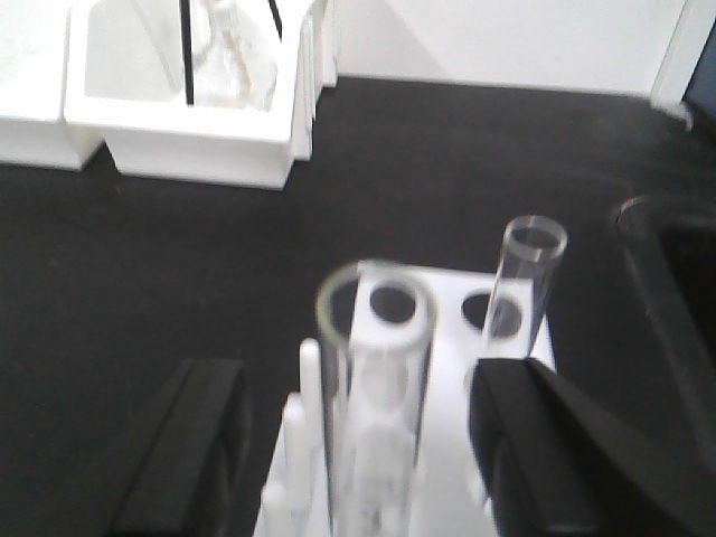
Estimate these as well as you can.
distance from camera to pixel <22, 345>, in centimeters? Estimated at 30.0 centimeters.
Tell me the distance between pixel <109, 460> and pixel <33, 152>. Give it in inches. They're about 16.2 inches apart.
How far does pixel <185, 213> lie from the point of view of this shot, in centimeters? Depth: 39.1 centimeters.
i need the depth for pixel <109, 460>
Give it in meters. About 0.081 meters from the camera.
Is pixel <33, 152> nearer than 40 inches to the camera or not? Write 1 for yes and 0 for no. 1
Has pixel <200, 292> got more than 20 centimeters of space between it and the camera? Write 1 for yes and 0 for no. 1
